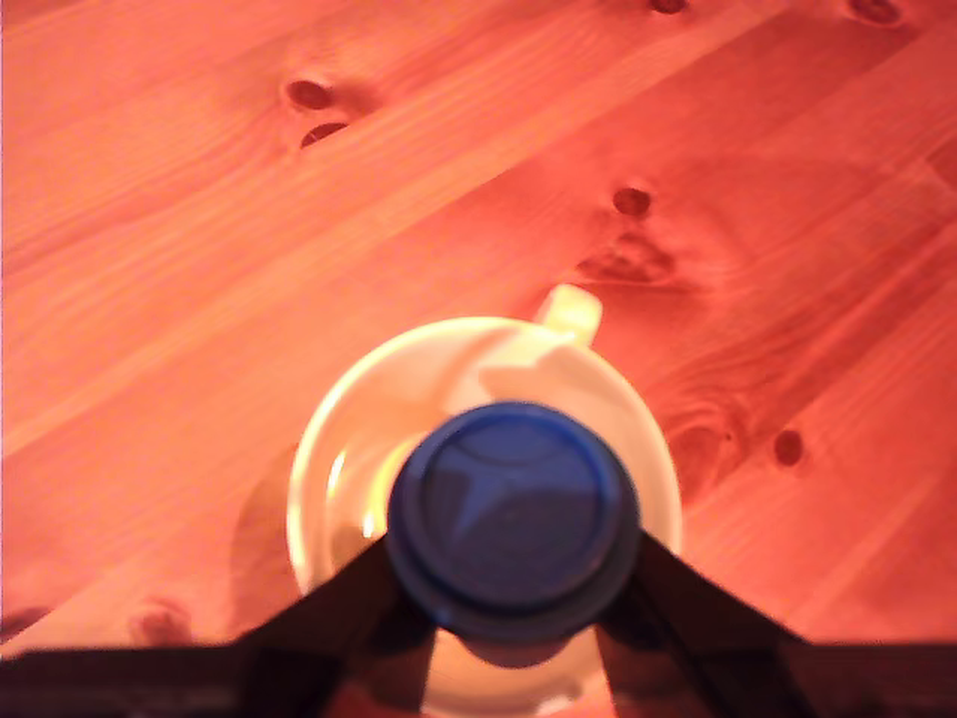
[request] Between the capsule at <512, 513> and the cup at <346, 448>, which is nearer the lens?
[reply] The capsule.
